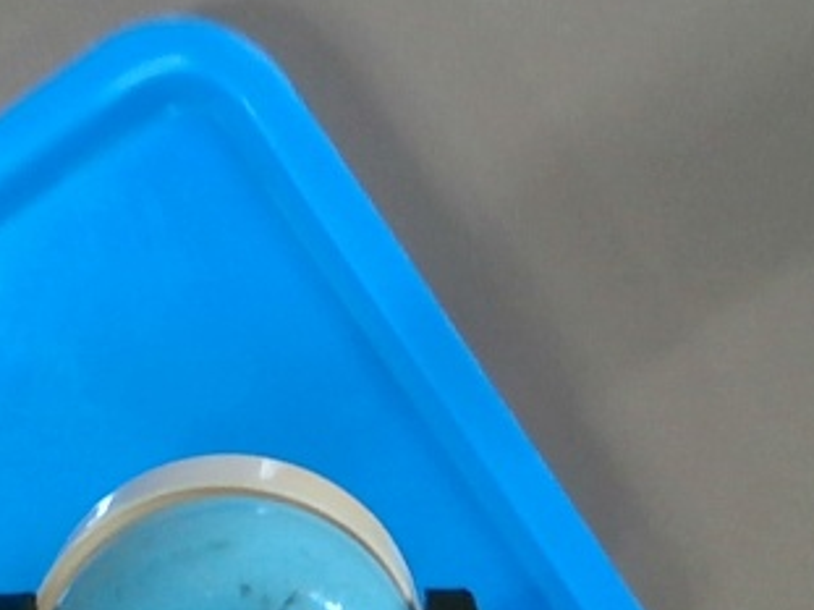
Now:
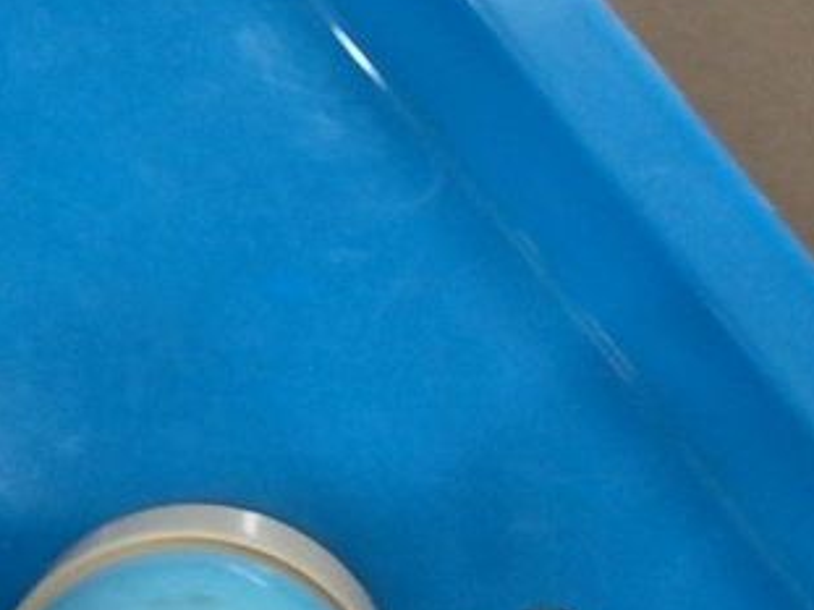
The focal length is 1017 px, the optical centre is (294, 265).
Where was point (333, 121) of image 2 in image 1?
[314, 323]
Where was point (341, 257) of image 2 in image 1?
[312, 390]
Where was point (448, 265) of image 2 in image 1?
[366, 398]
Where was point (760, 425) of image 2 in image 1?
[497, 502]
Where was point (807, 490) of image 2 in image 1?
[517, 531]
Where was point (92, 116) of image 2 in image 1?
[190, 309]
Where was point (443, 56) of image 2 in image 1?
[367, 316]
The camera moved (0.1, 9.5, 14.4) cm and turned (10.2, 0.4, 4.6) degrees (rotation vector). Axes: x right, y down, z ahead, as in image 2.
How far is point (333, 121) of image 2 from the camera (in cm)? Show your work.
Match in image 1: (314, 323)
Lens distortion: small
Corrected for the turn = (314, 323) rotated by (-10.2, -0.4, -4.6) degrees = (319, 507)
Shift in y = 507 - 121 = 386 px
Pixels from centre = 507 - 265 = 242 px
Depth = (focal length * move down - pixels from centre * move ahead) / shift = (1017 * 9.5 - 242 * 14.4) / 386 = (9661.5 - 3484.8) / 386 = 6176.7 / 386 = 16.0 cm
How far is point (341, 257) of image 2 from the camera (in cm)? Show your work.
Match in image 1: (312, 390)
Lens distortion: small
Corrected for the turn = (312, 390) rotated by (-10.2, -0.4, -4.6) degrees = (323, 578)
Shift in y = 578 - 257 = 321 px
Pixels from centre = 578 - 265 = 313 px
Depth = (focal length * move down - pixels from centre * move ahead) / shift = (1017 * 9.5 - 313 * 14.4) / 321 = (9661.5 - 4507.2) / 321 = 5154.3 / 321 = 16.1 cm
